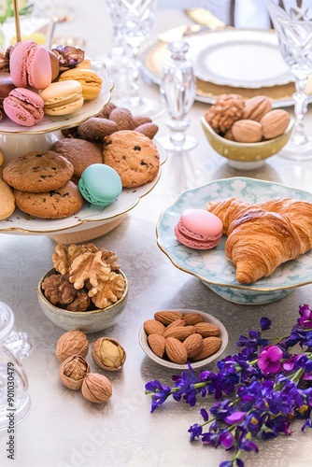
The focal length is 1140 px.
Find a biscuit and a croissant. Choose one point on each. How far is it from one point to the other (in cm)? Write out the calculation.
Biscuit: at (38, 172), depth ≈ 132.5 cm
Croissant: at (261, 244), depth ≈ 130.4 cm
Gap in the image plane ≈ 26.9 cm
Depth gap = 132.5 - 130.4 = 2.1 cm
Total distance = √(gap in the image plane² + depth gap²) = √(26.9² + 2.1²) = 27.0 cm
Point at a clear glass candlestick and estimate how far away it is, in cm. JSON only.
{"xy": [177, 97], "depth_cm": 163.9}
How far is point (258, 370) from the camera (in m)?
1.221
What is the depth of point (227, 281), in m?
1.311
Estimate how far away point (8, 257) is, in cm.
145.4
